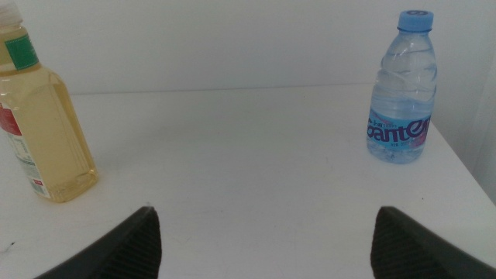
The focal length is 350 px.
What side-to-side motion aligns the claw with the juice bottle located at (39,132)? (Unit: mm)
208 millimeters to the left

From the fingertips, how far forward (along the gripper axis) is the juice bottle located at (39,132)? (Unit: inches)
8.7 inches

